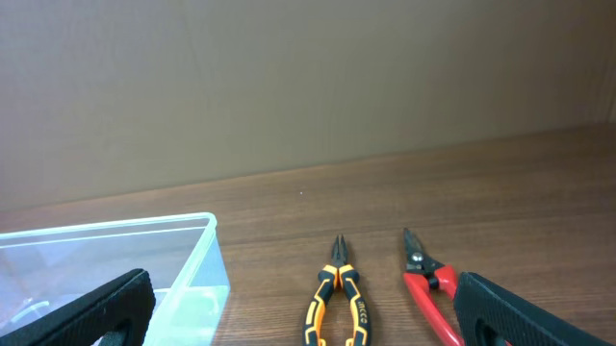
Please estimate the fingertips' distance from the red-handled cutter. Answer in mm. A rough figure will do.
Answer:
The fingertips are 265mm from the red-handled cutter.
